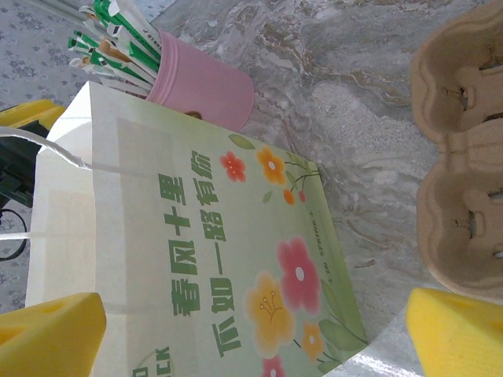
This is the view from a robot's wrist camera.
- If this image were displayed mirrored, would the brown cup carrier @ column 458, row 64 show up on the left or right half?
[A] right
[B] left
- B
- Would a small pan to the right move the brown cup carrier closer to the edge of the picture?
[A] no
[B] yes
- A
